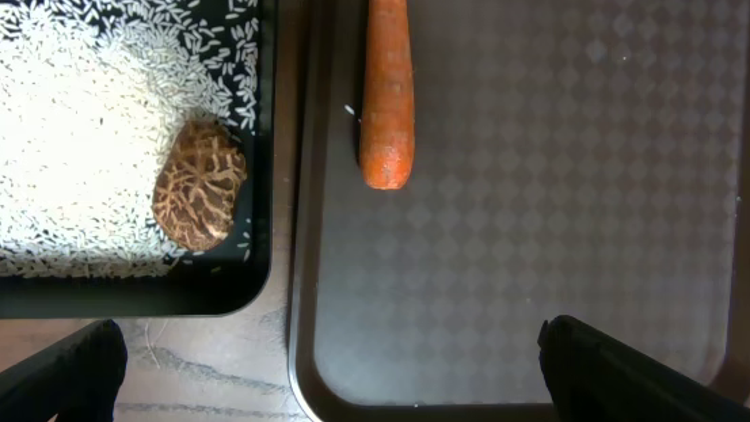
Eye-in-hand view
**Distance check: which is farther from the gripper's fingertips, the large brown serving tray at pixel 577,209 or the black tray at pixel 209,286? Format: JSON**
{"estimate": "large brown serving tray"}

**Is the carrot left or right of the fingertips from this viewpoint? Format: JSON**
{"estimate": "right"}

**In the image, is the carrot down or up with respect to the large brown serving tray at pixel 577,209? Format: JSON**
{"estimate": "up"}

